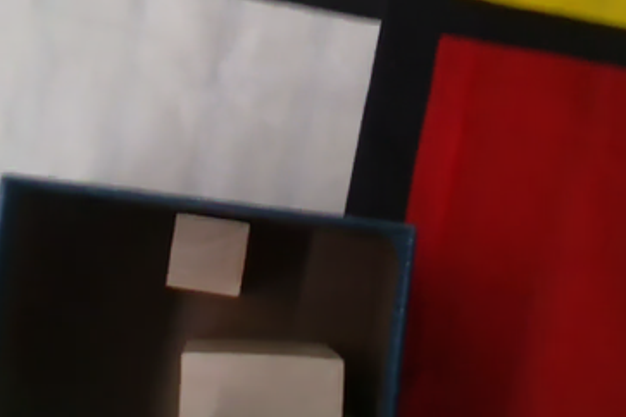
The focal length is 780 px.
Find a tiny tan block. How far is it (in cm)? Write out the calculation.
Pixel: (209, 240)
Endpoints: (171, 249), (244, 260)
Apparent span = √((244 − 171)² + (260 − 249)²) = 74 px
Physical span ≈ 3.0 cm
Distance from the camera = focal length × physical span / apparent span = 780 × 3.0 / 74 = 31.6 cm
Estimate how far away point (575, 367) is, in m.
0.35
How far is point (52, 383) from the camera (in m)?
0.33
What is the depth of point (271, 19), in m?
0.35
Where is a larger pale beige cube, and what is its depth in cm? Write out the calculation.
Pixel: (259, 386)
Endpoints: (180, 403), (342, 403)
Apparent span = 342 − 180 = 162 px
Physical span ≈ 5.8 cm
Distance from the camera = focal length × physical span / apparent span = 780 × 5.8 / 162 = 27.9 cm
